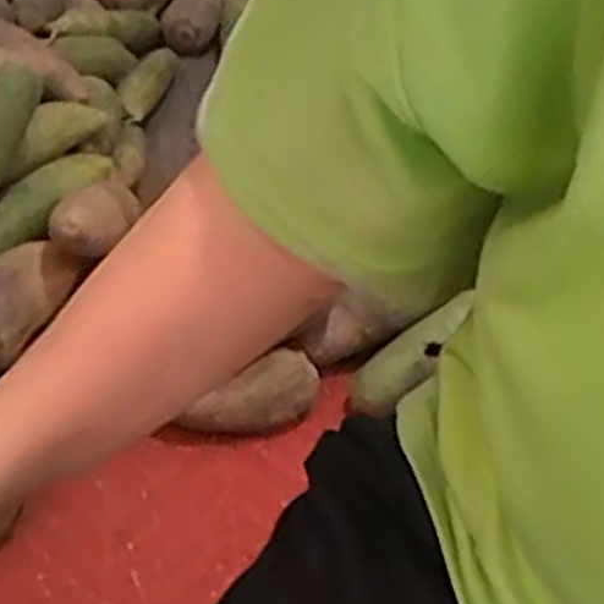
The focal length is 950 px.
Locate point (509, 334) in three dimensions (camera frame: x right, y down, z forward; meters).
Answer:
(0.054, 0.009, 0.268)

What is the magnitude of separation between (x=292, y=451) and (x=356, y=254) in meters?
0.510

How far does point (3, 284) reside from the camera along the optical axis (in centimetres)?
76.7

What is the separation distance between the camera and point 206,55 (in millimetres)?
1306

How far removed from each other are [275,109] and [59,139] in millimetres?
623

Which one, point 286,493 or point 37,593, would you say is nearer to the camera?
point 37,593

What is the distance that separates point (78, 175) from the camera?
0.933 meters

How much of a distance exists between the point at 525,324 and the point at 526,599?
0.087m

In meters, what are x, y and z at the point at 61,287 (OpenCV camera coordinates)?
(-0.210, -0.013, 0.807)

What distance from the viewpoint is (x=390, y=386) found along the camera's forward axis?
0.863 m

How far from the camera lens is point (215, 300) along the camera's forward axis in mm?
391

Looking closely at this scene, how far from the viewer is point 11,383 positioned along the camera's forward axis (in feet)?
1.261

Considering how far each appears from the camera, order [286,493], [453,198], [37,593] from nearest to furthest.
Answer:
[453,198]
[37,593]
[286,493]

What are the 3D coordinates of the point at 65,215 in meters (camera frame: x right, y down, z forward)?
(-0.191, -0.070, 0.749)

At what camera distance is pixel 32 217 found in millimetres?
839

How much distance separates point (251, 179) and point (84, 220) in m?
0.436

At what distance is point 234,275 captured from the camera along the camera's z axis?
0.389 metres

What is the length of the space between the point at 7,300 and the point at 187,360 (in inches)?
16.43

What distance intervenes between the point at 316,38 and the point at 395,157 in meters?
0.053

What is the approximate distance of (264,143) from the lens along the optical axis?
33.3 centimetres

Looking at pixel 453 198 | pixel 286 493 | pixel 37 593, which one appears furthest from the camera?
pixel 286 493
